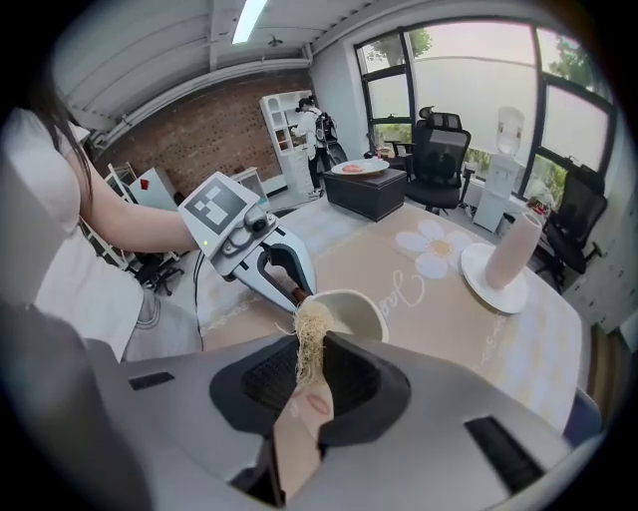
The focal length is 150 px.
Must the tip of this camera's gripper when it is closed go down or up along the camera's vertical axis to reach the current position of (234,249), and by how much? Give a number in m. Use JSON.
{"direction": "up", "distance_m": 0.064}

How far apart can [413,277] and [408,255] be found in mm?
52

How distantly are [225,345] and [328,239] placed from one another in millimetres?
298

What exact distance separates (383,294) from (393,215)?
0.24 metres

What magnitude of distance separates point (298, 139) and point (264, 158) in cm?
76.2

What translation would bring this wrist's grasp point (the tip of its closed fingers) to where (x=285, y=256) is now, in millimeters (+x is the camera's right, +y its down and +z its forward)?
(-35, -55, 108)

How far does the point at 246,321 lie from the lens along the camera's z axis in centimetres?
24.0

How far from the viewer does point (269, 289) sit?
17.7cm

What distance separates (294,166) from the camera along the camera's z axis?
248.2cm

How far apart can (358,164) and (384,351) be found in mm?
454

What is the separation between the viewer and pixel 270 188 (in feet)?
9.41

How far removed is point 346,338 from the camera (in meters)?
0.09

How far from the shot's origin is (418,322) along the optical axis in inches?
6.94

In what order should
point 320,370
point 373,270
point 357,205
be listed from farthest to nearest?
point 357,205 > point 373,270 > point 320,370

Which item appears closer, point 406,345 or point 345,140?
point 406,345

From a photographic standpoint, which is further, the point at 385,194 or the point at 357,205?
the point at 357,205

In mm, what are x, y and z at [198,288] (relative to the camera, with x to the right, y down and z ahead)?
(-296, 78, 325)

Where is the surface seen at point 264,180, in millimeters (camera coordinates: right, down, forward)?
(-1010, -1580, 2757)

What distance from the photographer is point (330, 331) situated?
101 mm

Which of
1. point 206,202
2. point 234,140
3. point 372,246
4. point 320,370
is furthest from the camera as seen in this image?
point 234,140

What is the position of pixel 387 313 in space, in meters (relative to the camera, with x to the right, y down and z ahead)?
(0.105, 0.080, 0.198)

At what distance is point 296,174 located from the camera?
2.58m

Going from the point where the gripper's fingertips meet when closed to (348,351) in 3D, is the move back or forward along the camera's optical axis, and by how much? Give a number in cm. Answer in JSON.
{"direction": "back", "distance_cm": 2.8}

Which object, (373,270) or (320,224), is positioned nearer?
(373,270)

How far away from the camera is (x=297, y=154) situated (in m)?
2.40

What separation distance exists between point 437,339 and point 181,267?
294.9 cm

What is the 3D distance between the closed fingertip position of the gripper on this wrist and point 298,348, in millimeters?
15
